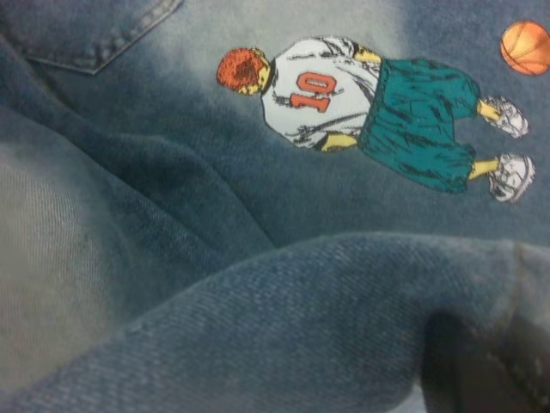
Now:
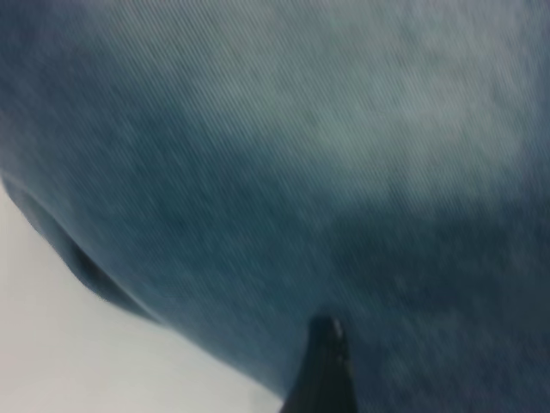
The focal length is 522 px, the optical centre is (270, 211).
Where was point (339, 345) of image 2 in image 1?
on the gripper
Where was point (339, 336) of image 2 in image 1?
on the gripper
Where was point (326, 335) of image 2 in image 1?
on the gripper
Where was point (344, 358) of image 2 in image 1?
on the gripper
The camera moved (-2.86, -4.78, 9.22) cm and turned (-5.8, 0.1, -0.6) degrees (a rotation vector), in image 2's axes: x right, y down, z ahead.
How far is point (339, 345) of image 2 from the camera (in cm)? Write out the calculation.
Match in image 1: it moves with the camera, so can't triangulate
Estimated depth ~ 10.7 cm
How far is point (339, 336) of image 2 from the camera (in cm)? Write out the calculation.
Match in image 1: it moves with the camera, so can't triangulate
Estimated depth ~ 11.1 cm
